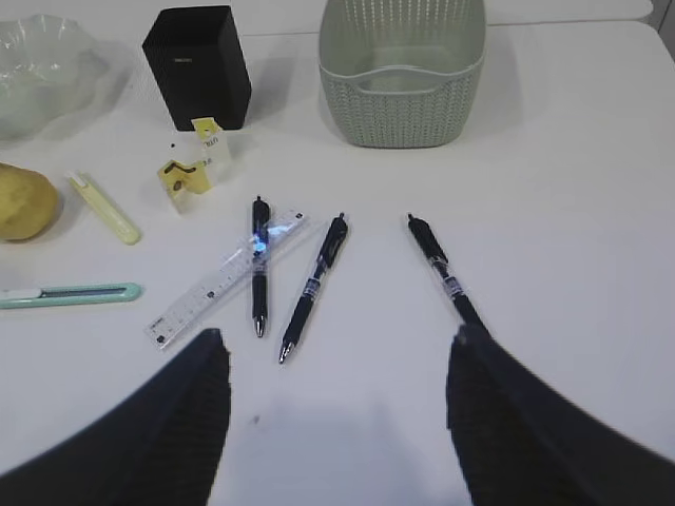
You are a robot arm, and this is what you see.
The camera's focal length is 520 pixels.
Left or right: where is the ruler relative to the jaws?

Left.

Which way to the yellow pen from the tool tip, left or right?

Left.

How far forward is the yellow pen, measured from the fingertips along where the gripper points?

0.365 m.

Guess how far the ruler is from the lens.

0.430 m.

